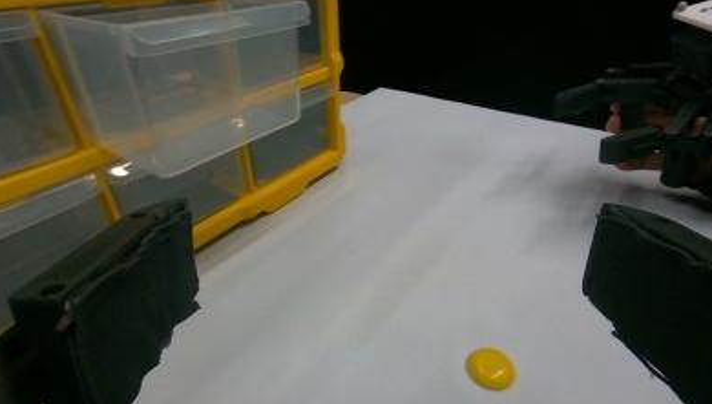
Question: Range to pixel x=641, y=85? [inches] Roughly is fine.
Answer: 14in or so.

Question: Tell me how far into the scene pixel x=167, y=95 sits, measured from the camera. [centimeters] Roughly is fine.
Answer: 20cm or so.

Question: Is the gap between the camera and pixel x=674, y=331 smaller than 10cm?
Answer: yes

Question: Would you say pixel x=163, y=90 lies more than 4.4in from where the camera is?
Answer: yes

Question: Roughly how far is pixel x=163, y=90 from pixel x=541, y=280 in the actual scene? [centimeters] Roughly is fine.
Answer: Roughly 30cm in a straight line.

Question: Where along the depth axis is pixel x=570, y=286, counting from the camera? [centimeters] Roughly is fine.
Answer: The depth is 31cm.

